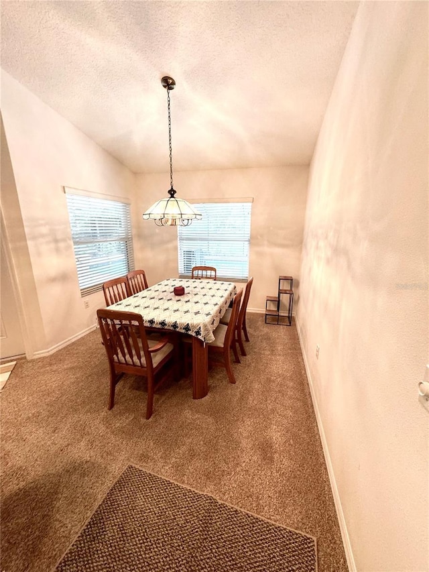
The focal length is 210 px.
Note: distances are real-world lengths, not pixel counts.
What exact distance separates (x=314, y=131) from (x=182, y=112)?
1.57 meters

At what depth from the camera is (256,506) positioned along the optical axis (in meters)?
1.18

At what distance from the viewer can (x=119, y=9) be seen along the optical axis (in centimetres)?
150

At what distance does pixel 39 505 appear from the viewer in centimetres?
120

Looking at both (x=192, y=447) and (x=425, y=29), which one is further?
(x=192, y=447)

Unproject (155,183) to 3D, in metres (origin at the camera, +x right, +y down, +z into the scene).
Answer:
(-1.07, -1.87, 3.91)

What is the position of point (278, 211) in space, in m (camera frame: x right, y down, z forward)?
(1.05, -1.23, 3.53)

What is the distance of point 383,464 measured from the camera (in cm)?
75

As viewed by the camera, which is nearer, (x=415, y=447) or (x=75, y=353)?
(x=415, y=447)

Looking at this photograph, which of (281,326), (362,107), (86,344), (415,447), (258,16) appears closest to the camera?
(415,447)

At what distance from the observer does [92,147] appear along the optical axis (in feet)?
9.96

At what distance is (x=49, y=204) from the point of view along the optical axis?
2.53 metres

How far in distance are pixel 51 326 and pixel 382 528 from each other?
10.5ft

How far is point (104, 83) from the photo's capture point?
82.6 inches

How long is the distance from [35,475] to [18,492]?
0.10m

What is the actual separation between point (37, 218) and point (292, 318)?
3.80 metres

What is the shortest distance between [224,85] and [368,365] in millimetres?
2545

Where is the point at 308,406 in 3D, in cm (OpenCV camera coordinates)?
(81, 103, 184)

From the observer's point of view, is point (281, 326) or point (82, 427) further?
point (281, 326)

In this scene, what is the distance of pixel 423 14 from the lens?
675mm

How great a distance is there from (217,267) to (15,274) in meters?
2.82

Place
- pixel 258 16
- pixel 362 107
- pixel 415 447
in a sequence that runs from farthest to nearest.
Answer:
1. pixel 258 16
2. pixel 362 107
3. pixel 415 447

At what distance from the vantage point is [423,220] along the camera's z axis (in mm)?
621
